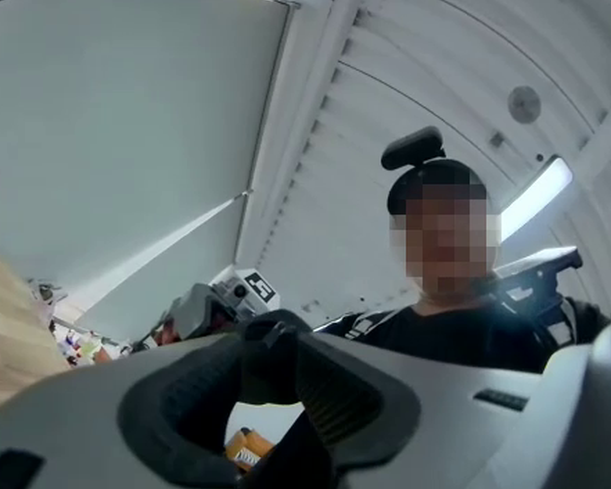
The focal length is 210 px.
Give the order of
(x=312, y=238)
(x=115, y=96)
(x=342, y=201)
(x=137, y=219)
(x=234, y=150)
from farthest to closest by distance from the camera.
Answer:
(x=312, y=238) > (x=342, y=201) > (x=234, y=150) > (x=137, y=219) > (x=115, y=96)

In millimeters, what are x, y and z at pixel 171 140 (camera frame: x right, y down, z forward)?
(-713, -571, 911)

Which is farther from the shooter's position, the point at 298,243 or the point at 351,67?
the point at 298,243

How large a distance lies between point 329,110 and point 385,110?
47.6cm

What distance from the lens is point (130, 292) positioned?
4.790 feet

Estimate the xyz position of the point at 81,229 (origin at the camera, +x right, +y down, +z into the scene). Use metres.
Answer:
(-1.135, -0.067, 0.703)

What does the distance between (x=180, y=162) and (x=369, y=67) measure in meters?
1.506

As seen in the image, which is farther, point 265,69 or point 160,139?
point 265,69

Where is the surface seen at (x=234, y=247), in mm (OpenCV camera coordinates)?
(-1127, 50, 3224)

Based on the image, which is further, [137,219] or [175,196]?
[175,196]

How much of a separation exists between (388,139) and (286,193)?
130.4 centimetres

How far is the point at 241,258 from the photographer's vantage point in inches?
141.30

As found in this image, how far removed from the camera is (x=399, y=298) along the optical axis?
257.3 cm

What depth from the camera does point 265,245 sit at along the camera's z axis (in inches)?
132.89

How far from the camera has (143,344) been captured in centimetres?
239.1

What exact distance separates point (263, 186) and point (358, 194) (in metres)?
0.990

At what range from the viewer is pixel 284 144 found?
70.27 inches

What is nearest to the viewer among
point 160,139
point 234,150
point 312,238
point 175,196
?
point 160,139

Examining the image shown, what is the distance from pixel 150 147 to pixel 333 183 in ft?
5.427

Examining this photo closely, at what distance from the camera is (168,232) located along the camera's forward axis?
144.5cm

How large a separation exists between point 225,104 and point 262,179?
3.415 ft

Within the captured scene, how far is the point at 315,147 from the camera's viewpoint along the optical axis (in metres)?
1.918

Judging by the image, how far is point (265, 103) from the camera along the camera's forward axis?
139.5cm
